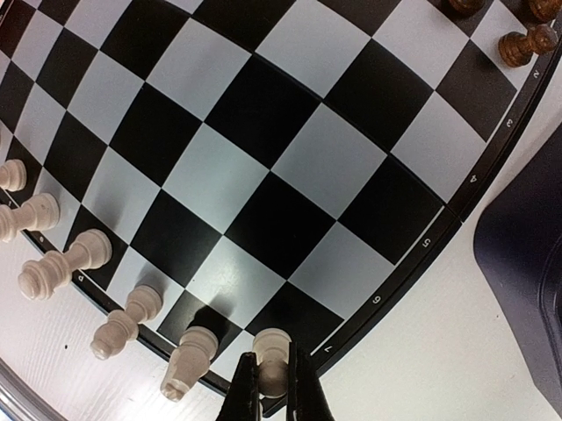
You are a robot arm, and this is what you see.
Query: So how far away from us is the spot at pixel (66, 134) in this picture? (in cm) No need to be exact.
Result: 11 cm
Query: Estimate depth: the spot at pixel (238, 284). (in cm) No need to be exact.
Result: 12 cm
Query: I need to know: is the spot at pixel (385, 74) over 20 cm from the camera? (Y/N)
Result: N
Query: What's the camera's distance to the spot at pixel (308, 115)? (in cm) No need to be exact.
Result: 11 cm
